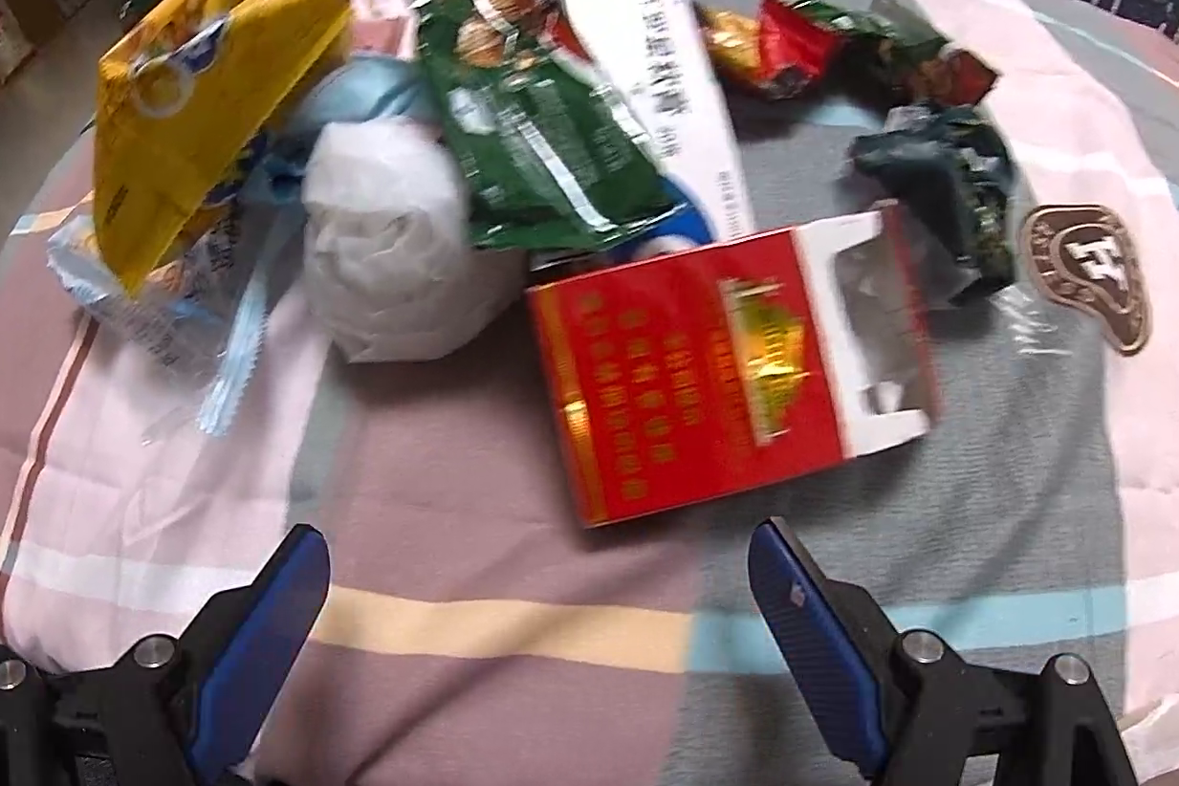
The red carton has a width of 2.2 inches.
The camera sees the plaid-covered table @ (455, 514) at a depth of 5.9 inches.
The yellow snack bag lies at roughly 5.2 inches from the camera.
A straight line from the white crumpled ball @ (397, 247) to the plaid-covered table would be 2.7 inches long.
